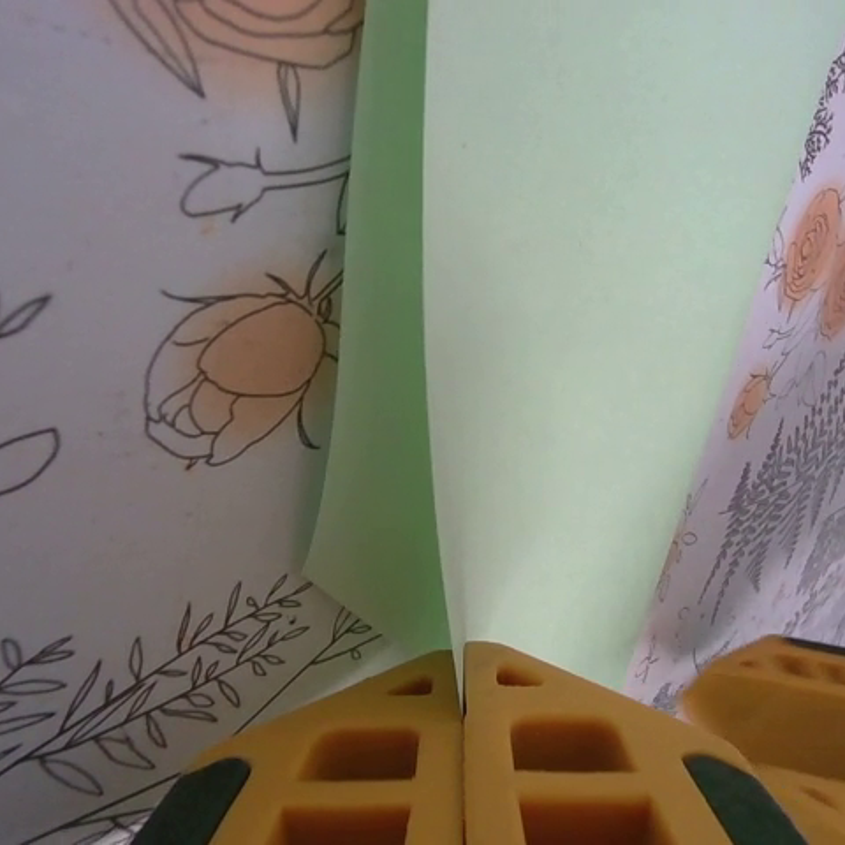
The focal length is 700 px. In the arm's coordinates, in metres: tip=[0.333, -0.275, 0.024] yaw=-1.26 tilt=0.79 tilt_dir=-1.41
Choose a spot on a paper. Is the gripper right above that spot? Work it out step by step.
Paper: pixel (374, 555)
Spot straight below the gripper: (406, 633)
Error right in the picture ~ -0.004 m
Error up in the picture ~ 0.017 m
Picture right, in the arm's axes = (cos(yaw), sin(yaw)) = (cos(-1.26), sin(-1.26)) = (0.306, -0.952)
Picture up, in the arm's axes = (-sin(yaw), cos(yaw)) = (0.952, 0.306)
Move = error right * picture right + error up * picture up = -0.004 * (0.306, -0.952) + 0.017 * (0.952, 0.306) = (0.015, 0.009) m
Target = tip + move = (0.333, -0.275) + (0.015, 0.009) = (0.348, -0.266) m
Length of the move = sqrt(0.015**2 + 0.009**2) = 0.017 m
Lined up (within 0.02 m)? 0.017 < 0.02, so yes
